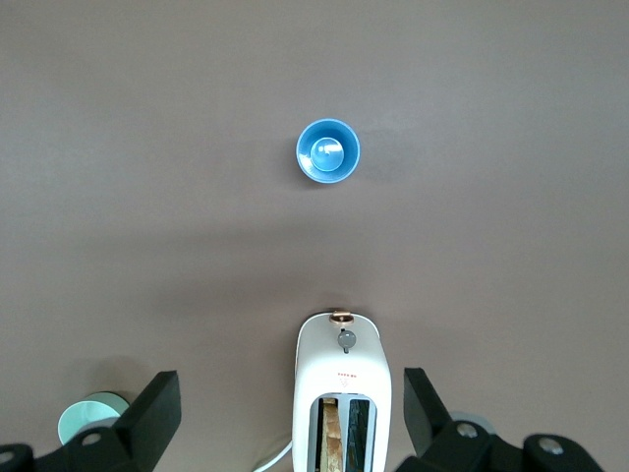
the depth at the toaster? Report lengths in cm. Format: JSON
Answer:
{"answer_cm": 50.9}
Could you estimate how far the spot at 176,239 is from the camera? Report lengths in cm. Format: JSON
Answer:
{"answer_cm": 62.9}
